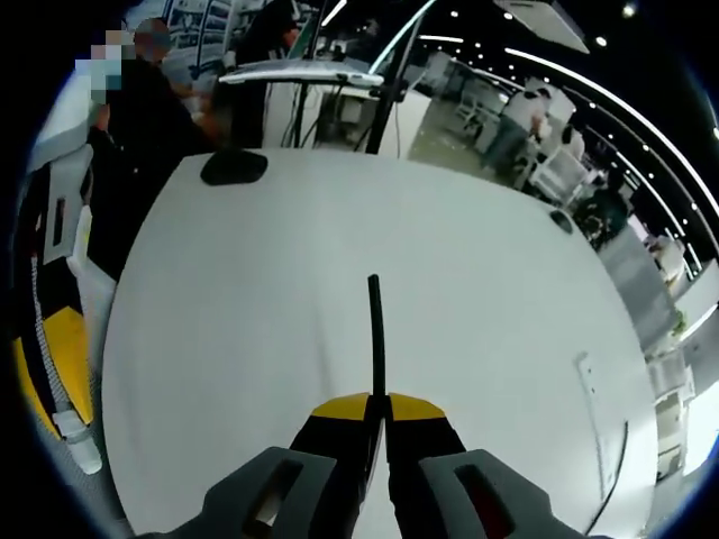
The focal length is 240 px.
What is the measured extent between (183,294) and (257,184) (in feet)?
0.582

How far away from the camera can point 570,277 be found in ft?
1.247

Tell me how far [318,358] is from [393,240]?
16.1 centimetres

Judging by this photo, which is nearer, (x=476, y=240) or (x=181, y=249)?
(x=181, y=249)

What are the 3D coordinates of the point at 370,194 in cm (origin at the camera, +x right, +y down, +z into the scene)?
(0.0, -11.8, 31.9)

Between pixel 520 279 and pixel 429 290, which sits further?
pixel 520 279

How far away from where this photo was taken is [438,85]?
3.641 meters

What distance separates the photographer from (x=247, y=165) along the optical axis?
0.849 ft

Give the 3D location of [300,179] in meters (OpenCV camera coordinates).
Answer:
(-0.097, -0.139, 0.302)

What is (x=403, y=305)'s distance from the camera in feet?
0.735

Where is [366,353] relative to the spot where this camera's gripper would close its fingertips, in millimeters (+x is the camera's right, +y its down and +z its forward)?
(-7, -1, 62)

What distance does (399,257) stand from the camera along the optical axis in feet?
0.857

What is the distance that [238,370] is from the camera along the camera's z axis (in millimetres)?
149

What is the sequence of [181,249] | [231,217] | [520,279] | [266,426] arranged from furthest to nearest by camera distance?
[520,279]
[231,217]
[181,249]
[266,426]

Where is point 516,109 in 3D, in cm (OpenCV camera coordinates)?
(186.6, -216.6, 202.1)

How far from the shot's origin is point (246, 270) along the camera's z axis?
0.200 metres

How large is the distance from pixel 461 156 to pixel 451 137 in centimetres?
73.6

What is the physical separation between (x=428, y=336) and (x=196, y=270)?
230mm

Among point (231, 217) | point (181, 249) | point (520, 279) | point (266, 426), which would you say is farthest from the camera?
point (520, 279)

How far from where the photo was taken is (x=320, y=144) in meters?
1.819

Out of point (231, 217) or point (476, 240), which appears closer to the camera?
point (231, 217)

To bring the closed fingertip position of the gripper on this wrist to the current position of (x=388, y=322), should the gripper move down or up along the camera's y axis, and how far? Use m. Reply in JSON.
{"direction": "up", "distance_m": 0.023}

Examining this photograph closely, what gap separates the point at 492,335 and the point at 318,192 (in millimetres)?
274

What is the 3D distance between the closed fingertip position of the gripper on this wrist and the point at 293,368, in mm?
72

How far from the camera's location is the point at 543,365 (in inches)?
8.87

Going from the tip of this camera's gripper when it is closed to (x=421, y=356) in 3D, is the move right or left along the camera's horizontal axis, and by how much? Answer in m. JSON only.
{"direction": "right", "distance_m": 0.041}

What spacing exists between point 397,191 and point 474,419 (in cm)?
31.5
